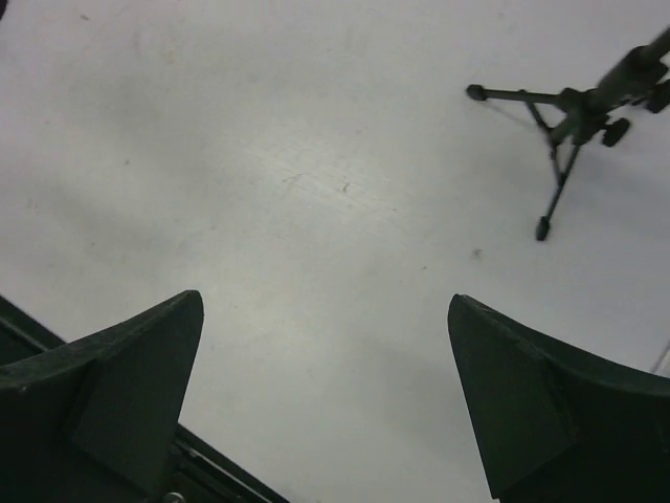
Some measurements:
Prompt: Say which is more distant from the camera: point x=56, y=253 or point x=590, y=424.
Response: point x=56, y=253

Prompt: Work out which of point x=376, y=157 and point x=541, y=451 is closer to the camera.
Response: point x=541, y=451

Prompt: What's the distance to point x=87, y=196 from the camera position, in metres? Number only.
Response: 0.479

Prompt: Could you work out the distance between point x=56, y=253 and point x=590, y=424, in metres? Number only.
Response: 0.561

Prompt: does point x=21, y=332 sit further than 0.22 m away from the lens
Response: yes

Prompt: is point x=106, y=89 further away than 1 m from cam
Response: no

